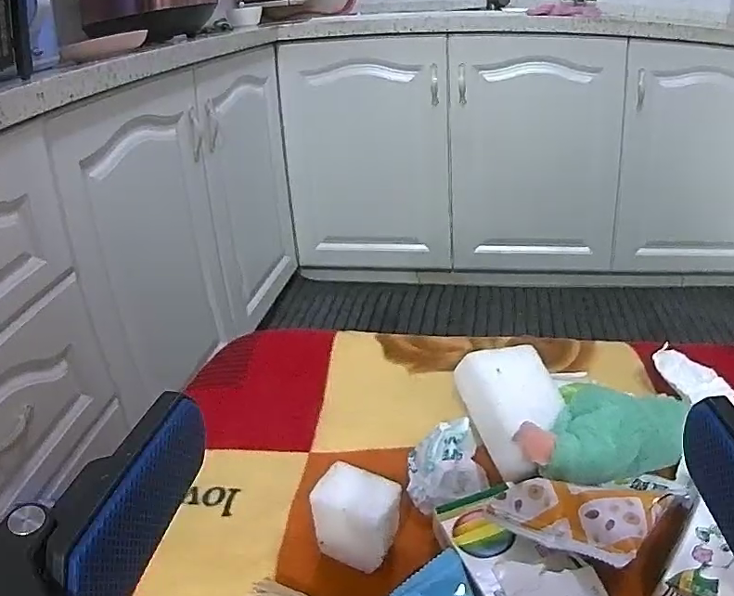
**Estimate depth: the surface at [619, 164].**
1.34 meters.

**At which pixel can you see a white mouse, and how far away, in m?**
This photo doesn't show any white mouse.

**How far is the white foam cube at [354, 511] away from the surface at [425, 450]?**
0.09 meters.

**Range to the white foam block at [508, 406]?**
0.33 meters.

